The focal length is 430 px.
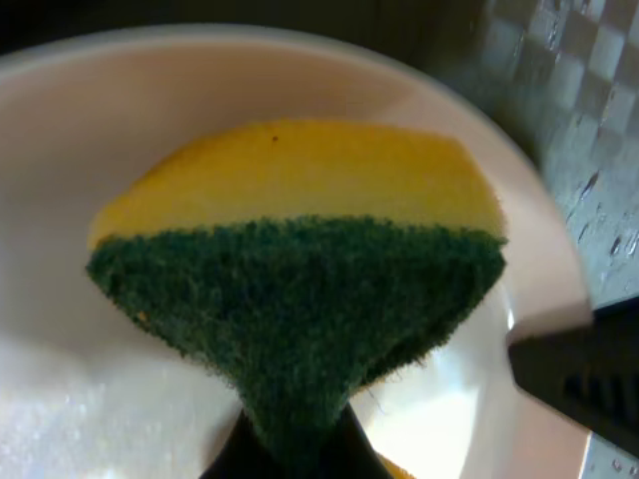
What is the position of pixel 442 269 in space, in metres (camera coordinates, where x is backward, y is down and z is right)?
(-0.064, 0.004, 0.018)

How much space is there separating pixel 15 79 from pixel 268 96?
0.040 metres

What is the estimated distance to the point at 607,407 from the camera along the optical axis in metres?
0.109

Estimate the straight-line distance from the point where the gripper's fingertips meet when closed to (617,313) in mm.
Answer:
77

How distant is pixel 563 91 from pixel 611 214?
0.157ft

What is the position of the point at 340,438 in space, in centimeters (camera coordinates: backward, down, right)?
(-6.5, 3.0, 0.3)

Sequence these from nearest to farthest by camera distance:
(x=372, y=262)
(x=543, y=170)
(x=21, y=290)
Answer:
1. (x=372, y=262)
2. (x=21, y=290)
3. (x=543, y=170)

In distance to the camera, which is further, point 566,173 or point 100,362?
point 566,173

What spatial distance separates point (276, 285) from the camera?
60 millimetres

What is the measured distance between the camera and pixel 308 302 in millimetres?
62

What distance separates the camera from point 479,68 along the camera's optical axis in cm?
11.2

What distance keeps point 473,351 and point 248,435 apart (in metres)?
0.081

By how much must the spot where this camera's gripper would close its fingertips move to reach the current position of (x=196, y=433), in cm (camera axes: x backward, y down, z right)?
(-0.8, 1.3, -2.5)

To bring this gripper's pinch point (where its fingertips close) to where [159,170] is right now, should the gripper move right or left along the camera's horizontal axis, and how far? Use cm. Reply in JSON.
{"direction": "left", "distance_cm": 2.5}

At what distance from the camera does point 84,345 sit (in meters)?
0.091

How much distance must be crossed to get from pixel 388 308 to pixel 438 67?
7.0 centimetres

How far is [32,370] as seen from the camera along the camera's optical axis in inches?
3.46

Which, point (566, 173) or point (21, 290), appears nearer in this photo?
point (21, 290)

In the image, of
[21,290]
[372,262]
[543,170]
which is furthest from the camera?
[543,170]

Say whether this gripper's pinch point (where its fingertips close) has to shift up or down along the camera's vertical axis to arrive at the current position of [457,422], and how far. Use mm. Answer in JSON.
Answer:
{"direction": "down", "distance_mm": 21}

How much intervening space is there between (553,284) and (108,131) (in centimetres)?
11.2

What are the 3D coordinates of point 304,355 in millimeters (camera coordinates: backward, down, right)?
(-64, 17, -2)

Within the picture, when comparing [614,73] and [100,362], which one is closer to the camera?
[100,362]

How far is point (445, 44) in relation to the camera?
0.106 meters

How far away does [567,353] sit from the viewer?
0.113m

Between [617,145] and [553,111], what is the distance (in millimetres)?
32

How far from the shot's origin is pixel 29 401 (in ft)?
0.294
